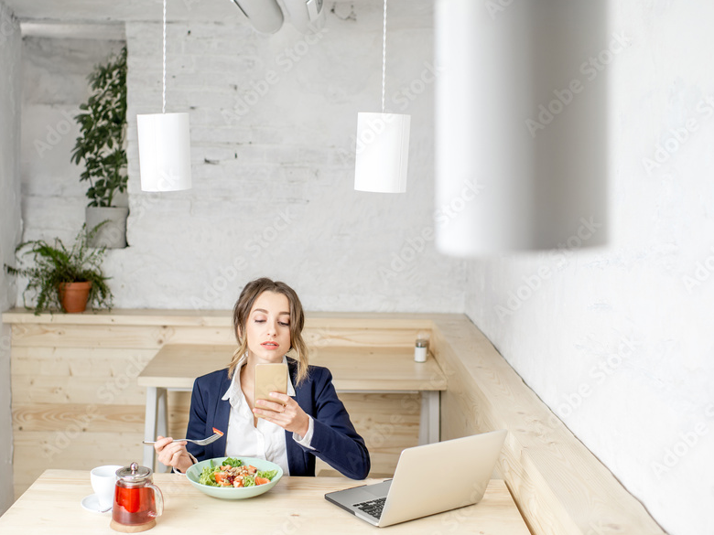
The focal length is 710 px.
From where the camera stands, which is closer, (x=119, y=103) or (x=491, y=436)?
(x=491, y=436)

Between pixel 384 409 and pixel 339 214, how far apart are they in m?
0.99

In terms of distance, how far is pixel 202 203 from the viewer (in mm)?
3532

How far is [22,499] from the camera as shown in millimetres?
1688

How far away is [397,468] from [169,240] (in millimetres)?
2342

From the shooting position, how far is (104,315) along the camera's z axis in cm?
339

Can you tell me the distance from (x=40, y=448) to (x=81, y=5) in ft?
7.11

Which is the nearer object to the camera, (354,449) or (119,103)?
(354,449)

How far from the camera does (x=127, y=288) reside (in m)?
3.55

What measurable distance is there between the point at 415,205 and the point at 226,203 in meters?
0.94

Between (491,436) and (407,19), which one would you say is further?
(407,19)

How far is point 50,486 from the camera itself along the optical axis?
176 centimetres

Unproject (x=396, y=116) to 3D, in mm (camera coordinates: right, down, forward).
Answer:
(95, -362, 1711)

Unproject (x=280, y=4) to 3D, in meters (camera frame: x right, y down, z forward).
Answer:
(-0.32, -1.09, 2.94)

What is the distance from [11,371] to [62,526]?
2151 millimetres

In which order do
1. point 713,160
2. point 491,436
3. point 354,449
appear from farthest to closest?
point 354,449
point 491,436
point 713,160

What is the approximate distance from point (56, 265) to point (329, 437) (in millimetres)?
2075

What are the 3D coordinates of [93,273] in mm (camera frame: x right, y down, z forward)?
(-1305, 32, 3491)

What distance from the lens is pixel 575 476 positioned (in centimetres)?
158

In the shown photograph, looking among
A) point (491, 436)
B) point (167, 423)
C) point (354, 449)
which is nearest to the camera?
point (491, 436)

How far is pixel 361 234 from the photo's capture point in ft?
11.8

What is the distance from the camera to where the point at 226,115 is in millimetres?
3490

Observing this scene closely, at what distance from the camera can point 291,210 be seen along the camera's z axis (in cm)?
356
